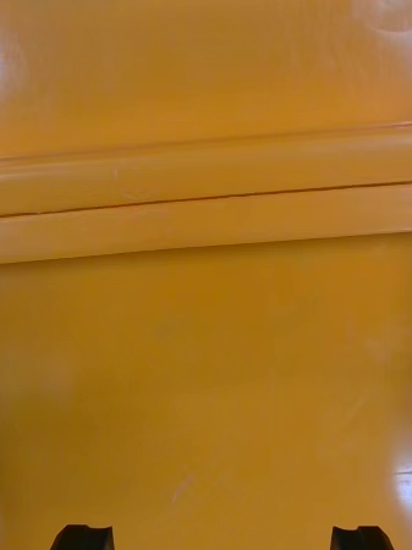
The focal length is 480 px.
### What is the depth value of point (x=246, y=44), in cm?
20.5 cm

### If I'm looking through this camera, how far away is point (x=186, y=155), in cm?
15.4 cm

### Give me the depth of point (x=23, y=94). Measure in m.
0.214 m

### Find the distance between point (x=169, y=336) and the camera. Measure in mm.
236 mm

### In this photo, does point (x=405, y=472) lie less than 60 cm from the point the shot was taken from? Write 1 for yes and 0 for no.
1

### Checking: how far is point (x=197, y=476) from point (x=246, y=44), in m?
0.210 m

